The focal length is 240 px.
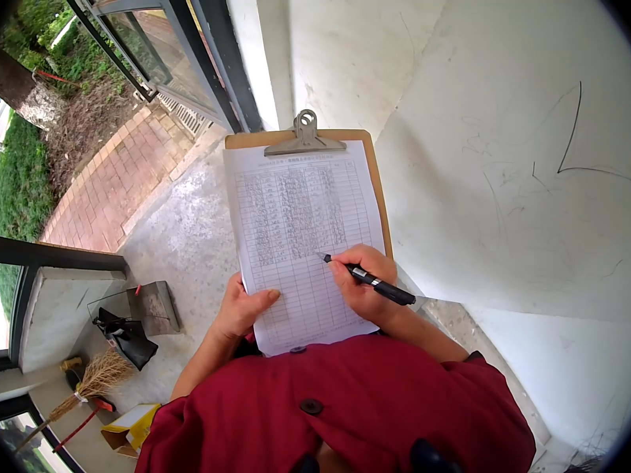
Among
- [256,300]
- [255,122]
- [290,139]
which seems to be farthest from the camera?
[255,122]

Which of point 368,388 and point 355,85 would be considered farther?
point 355,85

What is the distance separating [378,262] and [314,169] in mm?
159

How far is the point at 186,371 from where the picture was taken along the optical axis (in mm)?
292

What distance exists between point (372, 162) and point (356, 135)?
1.96 inches

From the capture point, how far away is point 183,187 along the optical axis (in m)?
1.50

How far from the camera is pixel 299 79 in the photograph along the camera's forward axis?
952 millimetres

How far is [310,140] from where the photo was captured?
32.6 cm

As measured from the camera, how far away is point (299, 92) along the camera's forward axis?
104.9 centimetres

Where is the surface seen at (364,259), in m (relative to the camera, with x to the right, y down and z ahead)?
(0.057, 0.027, 0.276)

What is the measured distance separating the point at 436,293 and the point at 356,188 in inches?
40.55

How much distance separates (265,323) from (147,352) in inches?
46.32

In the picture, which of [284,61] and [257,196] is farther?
[284,61]

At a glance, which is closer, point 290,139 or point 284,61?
point 290,139

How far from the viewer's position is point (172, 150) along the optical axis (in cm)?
233.5

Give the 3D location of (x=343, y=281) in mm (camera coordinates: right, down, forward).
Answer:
(33, 53, 282)

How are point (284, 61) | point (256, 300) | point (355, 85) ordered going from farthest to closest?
point (284, 61), point (355, 85), point (256, 300)

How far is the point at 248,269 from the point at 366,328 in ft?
0.65

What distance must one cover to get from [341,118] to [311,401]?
3.471 ft

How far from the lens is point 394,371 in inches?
8.29

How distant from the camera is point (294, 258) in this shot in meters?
0.33

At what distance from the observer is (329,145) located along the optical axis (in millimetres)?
340

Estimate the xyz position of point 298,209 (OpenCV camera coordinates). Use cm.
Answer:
(-2.3, -3.7, 32.9)
